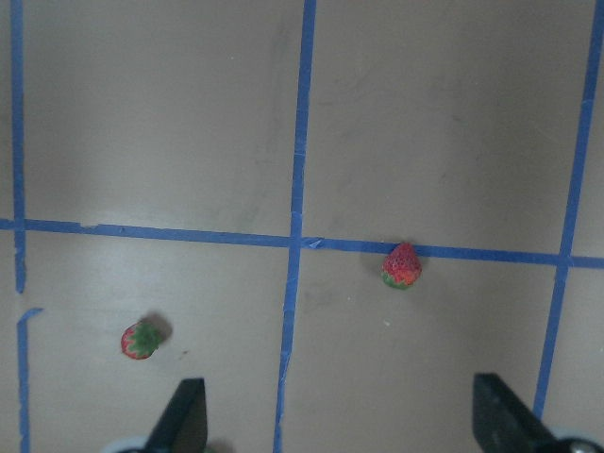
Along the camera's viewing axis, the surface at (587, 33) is 13.8 inches out.
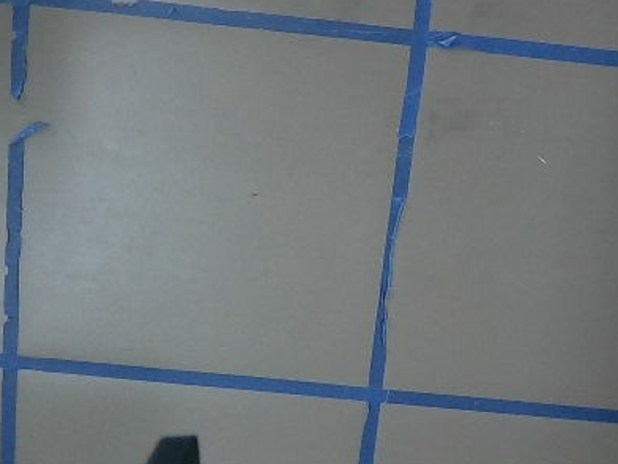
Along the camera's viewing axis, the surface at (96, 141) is 18.3 inches out.
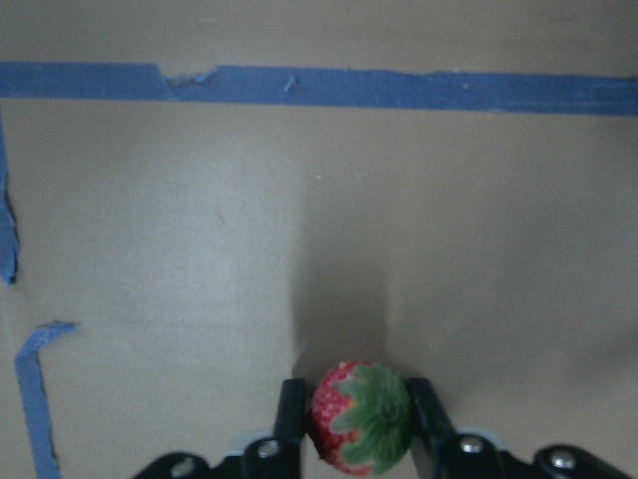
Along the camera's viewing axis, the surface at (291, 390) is 5.8 inches out.
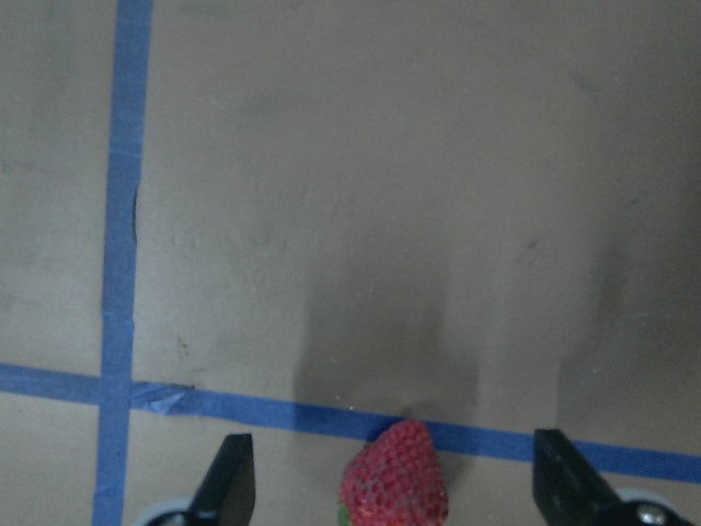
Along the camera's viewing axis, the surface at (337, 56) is 5.6 inches out.
